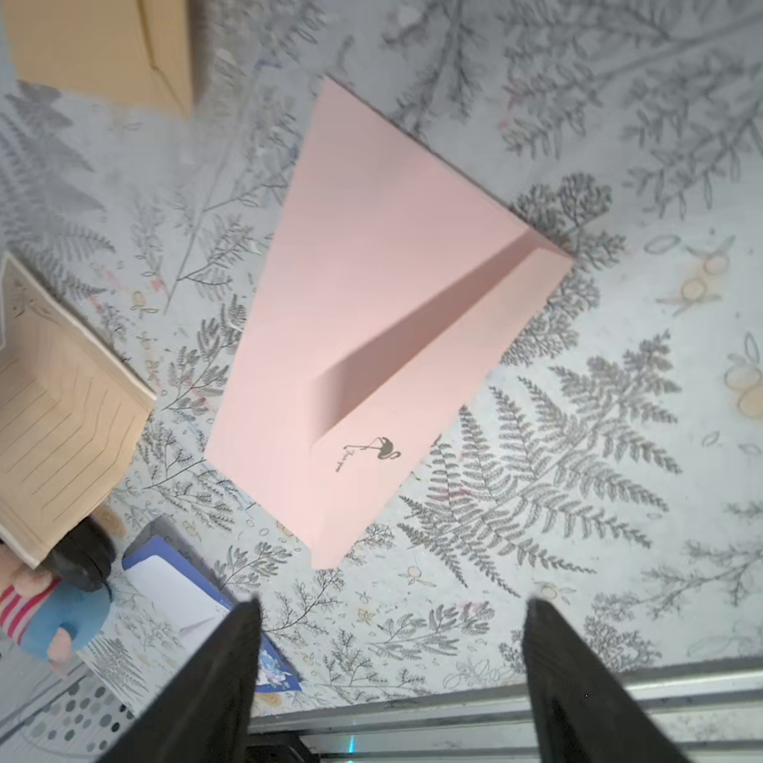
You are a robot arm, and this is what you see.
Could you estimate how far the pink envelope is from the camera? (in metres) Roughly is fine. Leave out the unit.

0.19

